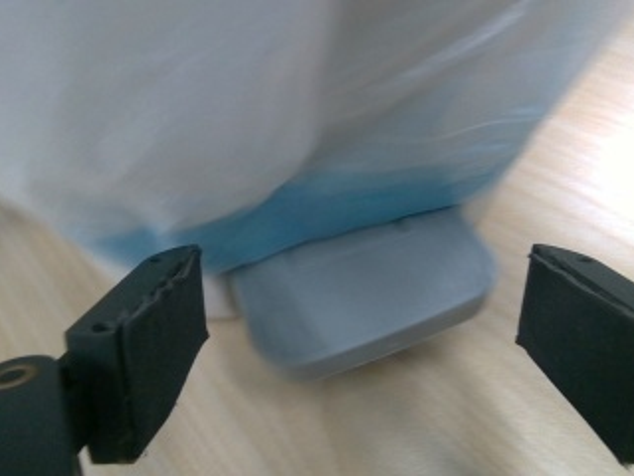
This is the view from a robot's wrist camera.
Depth-wise, of the grey foot pedal at pixel (363,292) and the spot at (226,316), the nearer is the grey foot pedal at pixel (363,292).
The distance from the camera to the spot at (601,300) comes out to 0.071m.
The direct distance between the grey foot pedal at pixel (363,292) and the spot at (347,276) works out to 0.008m.
The distance from the camera to the spot at (452,308) is 0.106m.
The spot at (428,407) appears at a camera distance of 0.124m.
Looking through the camera, the spot at (226,288) is about 0.130m away.
